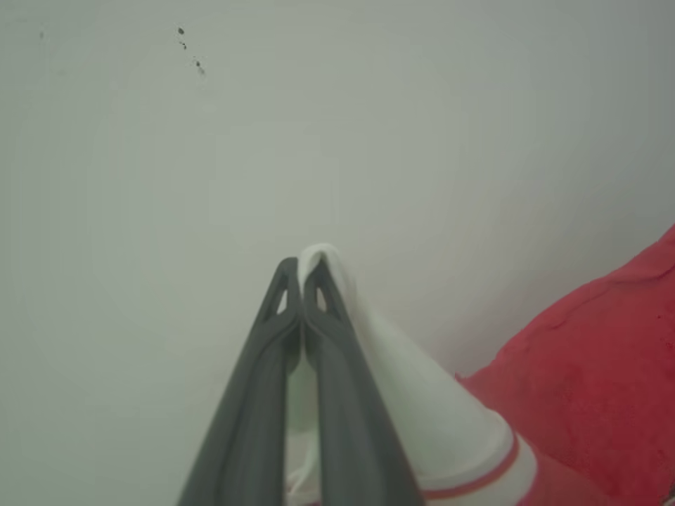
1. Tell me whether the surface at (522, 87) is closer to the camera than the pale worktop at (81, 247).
No.
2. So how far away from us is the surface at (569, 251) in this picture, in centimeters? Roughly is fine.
The depth is 34 cm.
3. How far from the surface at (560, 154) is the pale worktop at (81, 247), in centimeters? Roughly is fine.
Approximately 42 cm.
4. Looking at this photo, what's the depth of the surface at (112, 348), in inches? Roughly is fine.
I'd say 10 in.
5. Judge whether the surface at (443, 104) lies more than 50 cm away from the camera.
No.
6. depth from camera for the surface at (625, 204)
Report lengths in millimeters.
It's about 352 mm away.
